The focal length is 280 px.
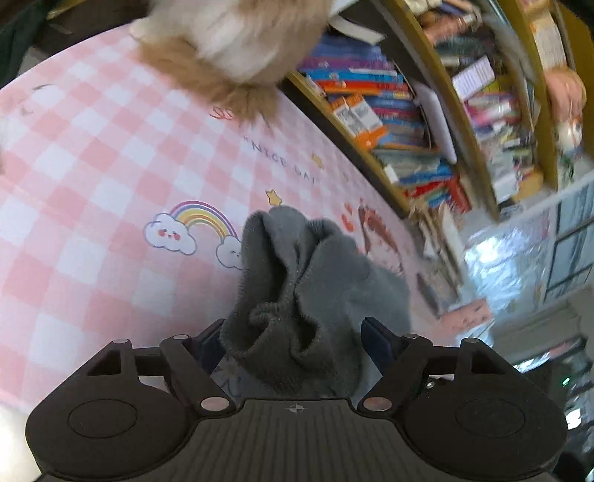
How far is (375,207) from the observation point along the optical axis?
64.4 cm

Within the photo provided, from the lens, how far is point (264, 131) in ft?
1.18

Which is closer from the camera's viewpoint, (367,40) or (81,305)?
(81,305)

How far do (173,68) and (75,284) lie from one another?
0.869 feet

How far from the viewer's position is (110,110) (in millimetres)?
167

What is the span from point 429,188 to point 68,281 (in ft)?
3.09

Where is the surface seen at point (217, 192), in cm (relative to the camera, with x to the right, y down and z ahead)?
(-7.1, -5.6, 23.5)

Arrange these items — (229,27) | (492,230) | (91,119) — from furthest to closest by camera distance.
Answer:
(492,230), (229,27), (91,119)

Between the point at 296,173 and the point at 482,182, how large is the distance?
733 millimetres

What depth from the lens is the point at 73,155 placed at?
0.13m

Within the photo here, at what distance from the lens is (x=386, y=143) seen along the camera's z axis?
690mm

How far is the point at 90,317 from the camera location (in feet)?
0.37

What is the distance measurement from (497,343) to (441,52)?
378.2 cm

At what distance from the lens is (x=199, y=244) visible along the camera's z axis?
19.6 cm

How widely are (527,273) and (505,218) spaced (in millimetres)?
1535

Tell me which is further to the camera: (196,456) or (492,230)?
(492,230)

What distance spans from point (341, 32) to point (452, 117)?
41.6 cm

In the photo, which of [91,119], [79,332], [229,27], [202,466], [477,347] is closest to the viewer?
[202,466]

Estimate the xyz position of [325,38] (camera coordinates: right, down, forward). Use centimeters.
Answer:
(6.0, -47.5, 47.1)

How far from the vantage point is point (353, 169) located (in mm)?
638

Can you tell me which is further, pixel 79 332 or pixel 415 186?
pixel 415 186

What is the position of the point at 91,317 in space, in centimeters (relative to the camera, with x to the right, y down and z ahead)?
(-10.7, 3.2, 11.3)

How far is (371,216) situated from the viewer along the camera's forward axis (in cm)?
57.4
